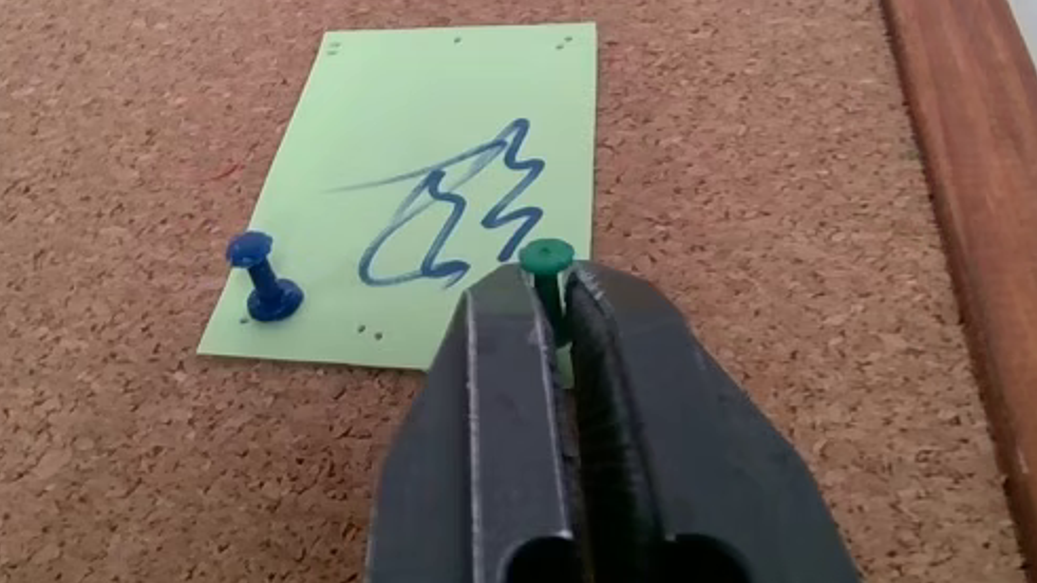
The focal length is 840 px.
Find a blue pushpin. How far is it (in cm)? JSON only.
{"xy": [267, 279], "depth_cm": 11.7}
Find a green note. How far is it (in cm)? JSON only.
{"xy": [412, 201], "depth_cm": 13.2}
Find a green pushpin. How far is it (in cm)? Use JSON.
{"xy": [545, 258], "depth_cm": 10.7}
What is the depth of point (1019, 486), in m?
0.090
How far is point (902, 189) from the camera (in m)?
0.119
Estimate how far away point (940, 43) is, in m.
0.135
